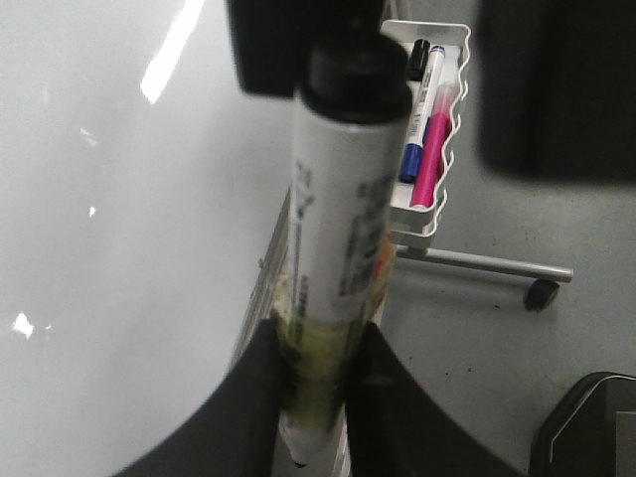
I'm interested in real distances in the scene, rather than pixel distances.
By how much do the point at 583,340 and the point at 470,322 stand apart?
210mm

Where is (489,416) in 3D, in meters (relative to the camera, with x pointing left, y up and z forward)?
(-0.323, -0.375, 0.934)

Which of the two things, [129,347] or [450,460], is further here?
[129,347]

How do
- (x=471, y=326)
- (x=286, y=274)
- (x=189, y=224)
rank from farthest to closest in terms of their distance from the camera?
(x=471, y=326) > (x=189, y=224) > (x=286, y=274)

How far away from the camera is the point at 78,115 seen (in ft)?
0.569

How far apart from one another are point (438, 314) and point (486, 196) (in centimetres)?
30.9

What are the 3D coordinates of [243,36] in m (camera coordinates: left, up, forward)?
(0.012, 0.029, 0.079)

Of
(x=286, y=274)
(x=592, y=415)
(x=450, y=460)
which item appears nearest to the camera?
(x=450, y=460)

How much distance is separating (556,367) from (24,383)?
99.6cm

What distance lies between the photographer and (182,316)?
0.176m

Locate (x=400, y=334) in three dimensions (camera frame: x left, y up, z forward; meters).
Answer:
(-0.176, -0.248, 1.051)

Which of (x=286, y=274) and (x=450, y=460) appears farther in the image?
(x=286, y=274)

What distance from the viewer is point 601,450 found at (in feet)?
2.333

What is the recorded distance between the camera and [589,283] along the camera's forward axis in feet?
3.331

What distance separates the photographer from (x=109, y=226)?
0.174m

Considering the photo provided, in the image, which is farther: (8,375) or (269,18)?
(8,375)

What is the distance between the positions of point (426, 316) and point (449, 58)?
0.700 m

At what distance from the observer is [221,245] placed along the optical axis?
0.188 meters

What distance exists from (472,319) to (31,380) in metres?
0.979

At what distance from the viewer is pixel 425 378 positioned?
996 mm

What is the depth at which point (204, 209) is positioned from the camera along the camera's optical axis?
0.613 feet

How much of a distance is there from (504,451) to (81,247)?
36.94 inches

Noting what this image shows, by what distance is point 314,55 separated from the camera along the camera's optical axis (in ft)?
0.211
